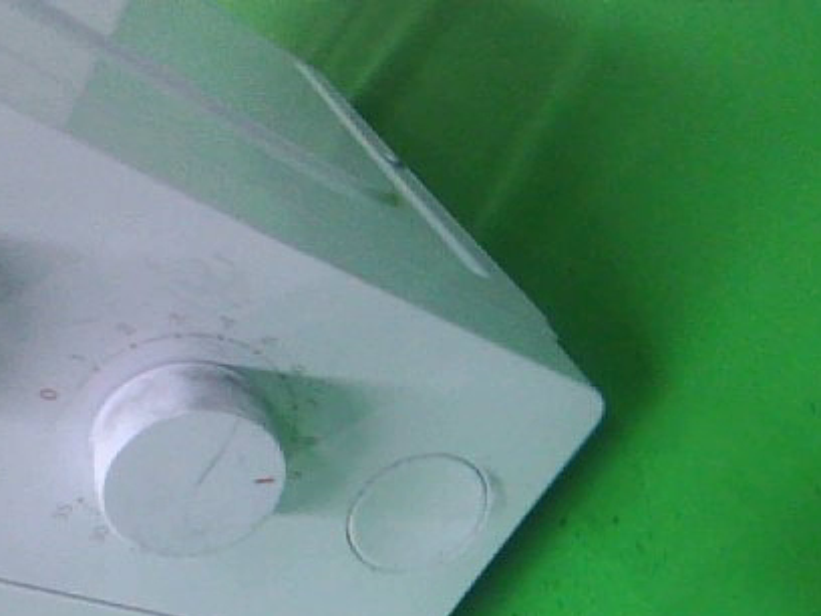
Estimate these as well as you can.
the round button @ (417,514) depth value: 23.3 cm
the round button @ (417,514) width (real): 3.4 cm
